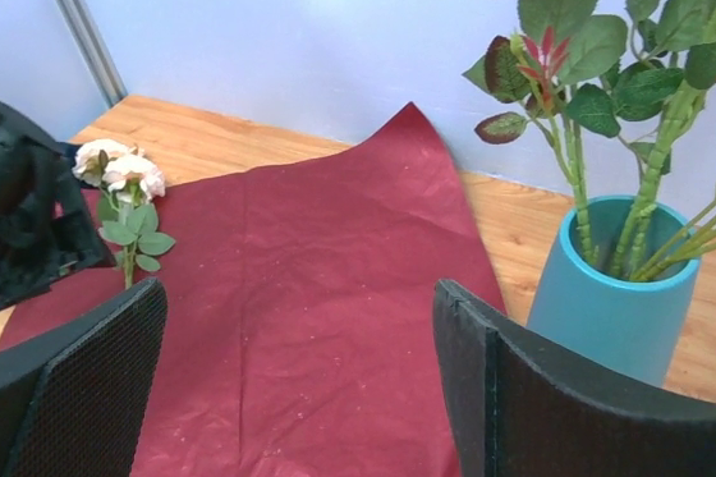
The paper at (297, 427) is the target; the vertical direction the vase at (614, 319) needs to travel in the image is down.
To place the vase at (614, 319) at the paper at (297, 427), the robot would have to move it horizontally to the left in the image.
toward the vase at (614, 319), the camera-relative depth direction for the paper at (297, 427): closer
